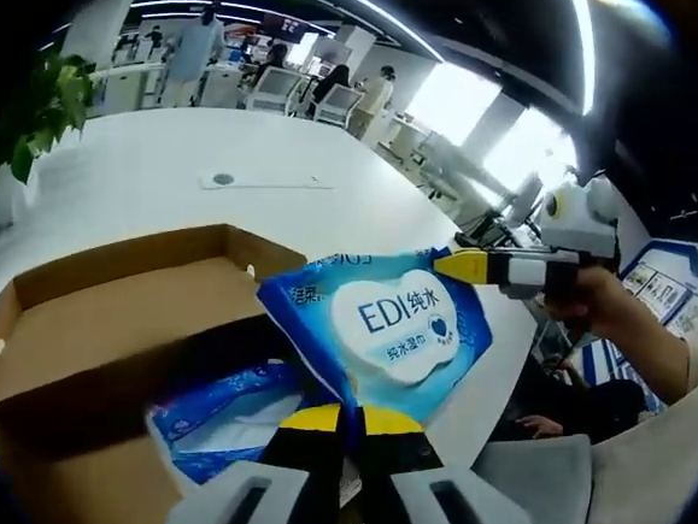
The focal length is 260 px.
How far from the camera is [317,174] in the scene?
23.29 inches

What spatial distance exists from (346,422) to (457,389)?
11.28 inches

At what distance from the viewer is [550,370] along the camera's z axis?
0.766 metres

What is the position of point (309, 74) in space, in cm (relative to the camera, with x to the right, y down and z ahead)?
(-52.7, -251.0, 265.8)

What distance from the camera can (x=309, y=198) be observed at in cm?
49.1

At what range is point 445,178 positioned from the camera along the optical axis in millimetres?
2701

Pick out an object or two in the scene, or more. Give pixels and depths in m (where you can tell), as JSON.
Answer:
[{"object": "blue EDI wipes pack", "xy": [388, 329], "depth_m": 0.136}, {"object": "open cardboard shoe box", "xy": [100, 317]}]

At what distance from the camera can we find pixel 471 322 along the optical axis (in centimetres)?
19.3

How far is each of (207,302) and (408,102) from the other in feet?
17.022

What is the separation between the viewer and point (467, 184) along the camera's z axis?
1967 mm

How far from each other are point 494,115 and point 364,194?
4.358 m

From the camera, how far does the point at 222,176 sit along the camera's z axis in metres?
0.421

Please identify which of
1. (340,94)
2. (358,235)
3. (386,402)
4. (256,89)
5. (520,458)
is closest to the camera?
(386,402)

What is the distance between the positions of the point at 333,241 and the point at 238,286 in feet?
0.759

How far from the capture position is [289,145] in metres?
0.672

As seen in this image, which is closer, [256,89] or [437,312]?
[437,312]

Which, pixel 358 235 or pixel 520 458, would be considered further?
pixel 358 235

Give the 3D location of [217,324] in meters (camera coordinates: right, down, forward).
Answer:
(-0.085, 0.038, 0.144)
